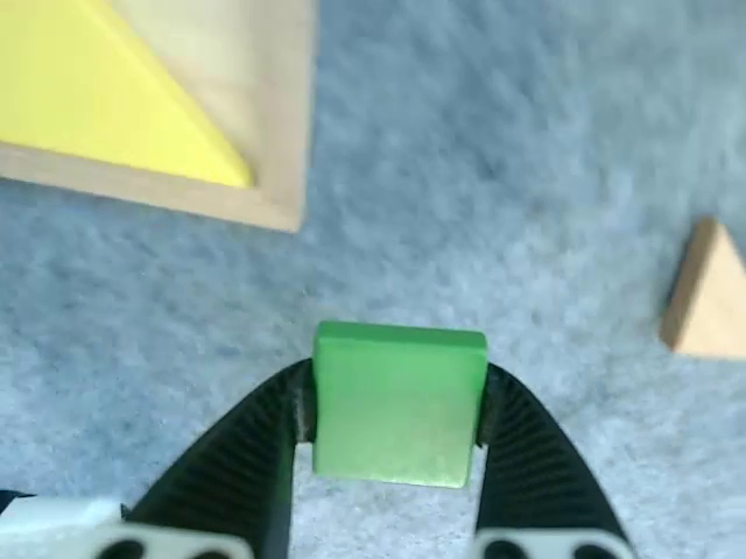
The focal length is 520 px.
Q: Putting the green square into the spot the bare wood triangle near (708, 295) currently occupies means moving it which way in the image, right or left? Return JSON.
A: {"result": "right"}
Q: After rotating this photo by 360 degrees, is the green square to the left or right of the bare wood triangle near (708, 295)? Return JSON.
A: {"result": "left"}
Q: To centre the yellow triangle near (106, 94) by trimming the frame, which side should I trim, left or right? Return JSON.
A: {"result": "right"}
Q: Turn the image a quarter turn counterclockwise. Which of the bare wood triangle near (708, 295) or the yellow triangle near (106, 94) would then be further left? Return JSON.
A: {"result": "the yellow triangle"}
